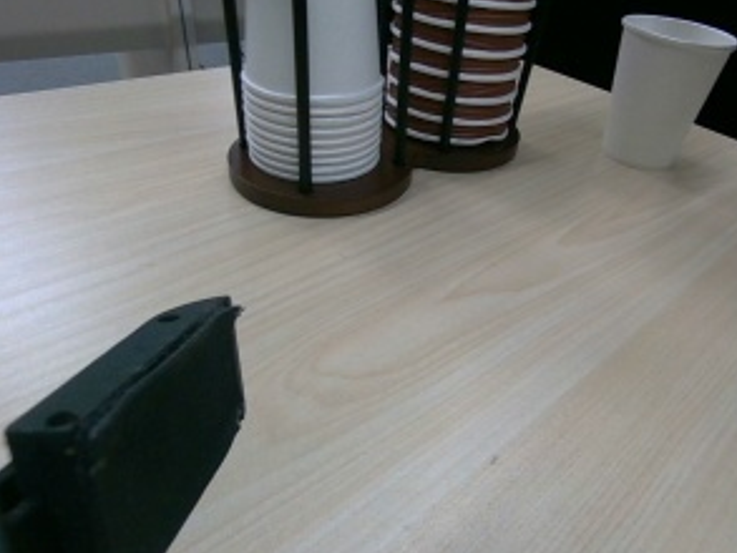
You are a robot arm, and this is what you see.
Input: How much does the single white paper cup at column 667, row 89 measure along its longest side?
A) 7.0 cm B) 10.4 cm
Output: B) 10.4 cm
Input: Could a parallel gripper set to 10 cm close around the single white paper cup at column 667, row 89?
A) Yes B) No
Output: A) Yes
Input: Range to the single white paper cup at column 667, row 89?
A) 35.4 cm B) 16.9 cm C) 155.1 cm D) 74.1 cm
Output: A) 35.4 cm
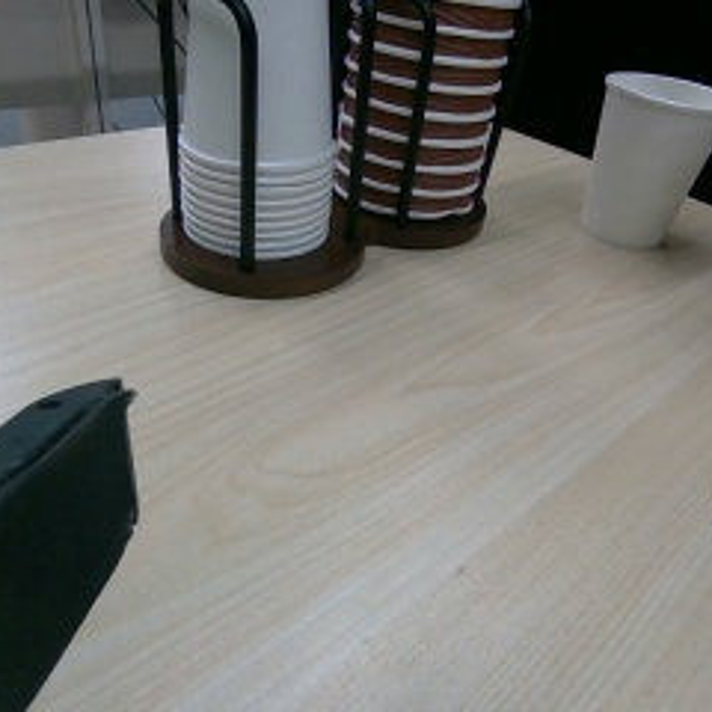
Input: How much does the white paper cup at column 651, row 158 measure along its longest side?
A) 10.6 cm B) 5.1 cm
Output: A) 10.6 cm
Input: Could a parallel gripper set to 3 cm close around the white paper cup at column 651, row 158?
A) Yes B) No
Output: B) No
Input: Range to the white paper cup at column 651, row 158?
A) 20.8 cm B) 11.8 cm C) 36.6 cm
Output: C) 36.6 cm
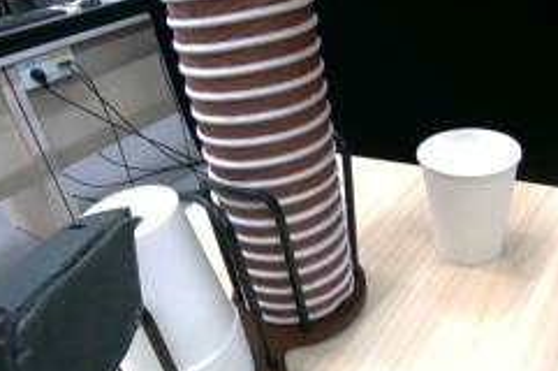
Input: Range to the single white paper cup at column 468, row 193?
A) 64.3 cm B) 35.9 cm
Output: B) 35.9 cm
